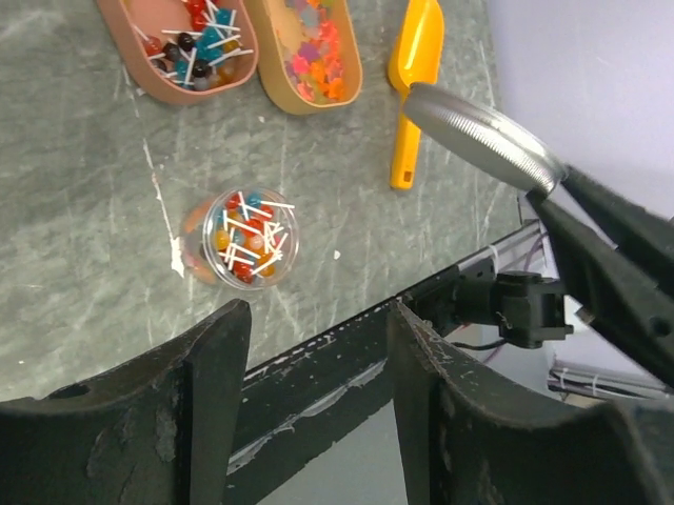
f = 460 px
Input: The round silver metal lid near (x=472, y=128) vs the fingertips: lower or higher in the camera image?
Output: In the camera image, the round silver metal lid near (x=472, y=128) appears higher than the fingertips.
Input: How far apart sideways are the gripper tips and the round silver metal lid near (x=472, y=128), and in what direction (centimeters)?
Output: 6.0 centimeters to the right to line up with the round silver metal lid near (x=472, y=128).
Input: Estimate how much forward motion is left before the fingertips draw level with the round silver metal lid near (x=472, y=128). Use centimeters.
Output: It's 7.4 centimeters.
